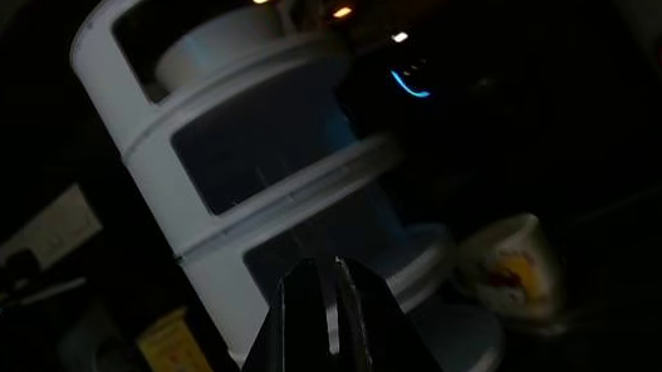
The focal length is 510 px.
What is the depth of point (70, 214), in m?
0.803
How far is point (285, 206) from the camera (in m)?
0.391
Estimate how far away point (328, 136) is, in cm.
55.3
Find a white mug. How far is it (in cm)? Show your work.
Location: (509, 268)
Edge pixels: (489, 227), (534, 319)
Span in the image = sqrt((534 - 489)^2 + (319 - 227)^2) = 102 px
True span ≈ 9.6 cm
Depth = focal length * true span / span in the image = 510 * 9.6 / 102 = 48.0 cm
